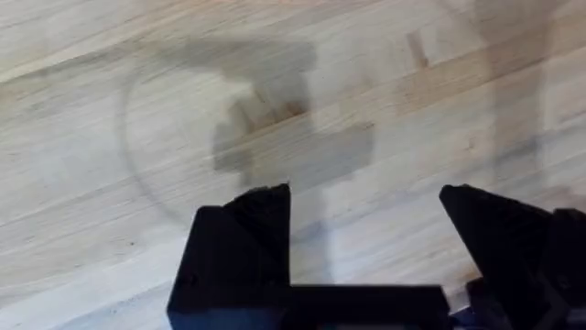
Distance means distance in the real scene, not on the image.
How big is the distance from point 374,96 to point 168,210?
285mm

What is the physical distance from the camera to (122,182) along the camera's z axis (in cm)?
38.3

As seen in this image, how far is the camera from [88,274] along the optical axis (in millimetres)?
399

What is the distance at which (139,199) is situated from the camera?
1.280ft

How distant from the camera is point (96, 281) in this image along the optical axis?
0.403m

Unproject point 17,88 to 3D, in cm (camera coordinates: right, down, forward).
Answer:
(-28.3, -8.3, 34.6)

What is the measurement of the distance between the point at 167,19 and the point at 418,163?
34.5 centimetres

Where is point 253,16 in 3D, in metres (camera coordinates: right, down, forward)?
(-0.041, -0.167, 0.367)

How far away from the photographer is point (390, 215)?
0.446 metres

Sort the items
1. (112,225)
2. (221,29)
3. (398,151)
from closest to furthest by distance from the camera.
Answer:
(221,29)
(112,225)
(398,151)

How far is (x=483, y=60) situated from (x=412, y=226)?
231 mm

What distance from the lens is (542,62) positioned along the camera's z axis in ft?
1.422

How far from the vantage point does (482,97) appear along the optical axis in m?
0.431

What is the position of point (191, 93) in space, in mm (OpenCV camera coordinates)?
(-110, -84, 374)

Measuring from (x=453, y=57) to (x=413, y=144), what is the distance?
116 millimetres

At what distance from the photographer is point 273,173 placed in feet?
1.340

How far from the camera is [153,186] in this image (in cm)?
39.0

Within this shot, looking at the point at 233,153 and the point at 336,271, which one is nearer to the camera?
the point at 233,153

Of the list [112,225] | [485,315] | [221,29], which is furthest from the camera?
[485,315]

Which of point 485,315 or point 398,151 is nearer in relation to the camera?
point 398,151

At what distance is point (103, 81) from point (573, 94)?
59.1 centimetres

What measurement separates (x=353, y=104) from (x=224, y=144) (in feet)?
0.535

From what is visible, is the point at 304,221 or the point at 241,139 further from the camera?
the point at 304,221
